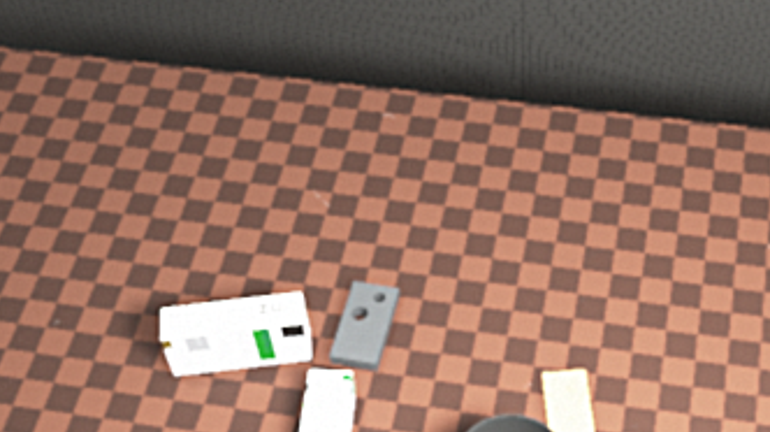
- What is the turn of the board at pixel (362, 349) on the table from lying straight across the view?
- 76°
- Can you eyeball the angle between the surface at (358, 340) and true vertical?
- 90°
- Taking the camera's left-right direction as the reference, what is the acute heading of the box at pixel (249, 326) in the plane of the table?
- 5°
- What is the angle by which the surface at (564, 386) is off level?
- 0°
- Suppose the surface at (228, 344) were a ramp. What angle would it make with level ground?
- 90°
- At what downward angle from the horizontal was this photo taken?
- 51°
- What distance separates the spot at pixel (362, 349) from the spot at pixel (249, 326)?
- 9 centimeters
